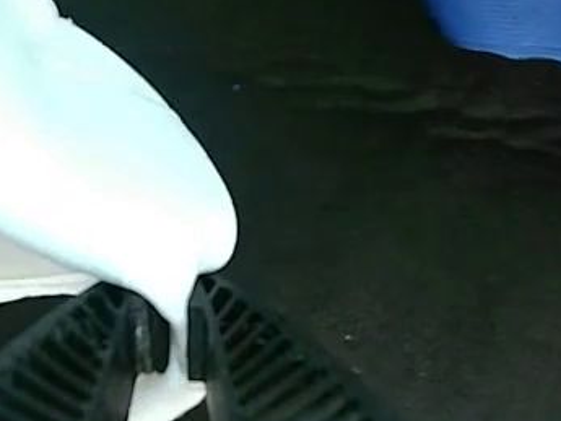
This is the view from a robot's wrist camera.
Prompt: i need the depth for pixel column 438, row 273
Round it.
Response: The z-distance from the camera to pixel column 438, row 273 is 23 centimetres.

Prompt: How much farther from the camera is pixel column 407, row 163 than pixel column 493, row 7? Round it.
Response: Seen from the camera, pixel column 407, row 163 lies further off than pixel column 493, row 7 by about 6 centimetres.

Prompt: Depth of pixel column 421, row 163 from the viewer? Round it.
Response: Measured from the camera, pixel column 421, row 163 is 23 centimetres away.

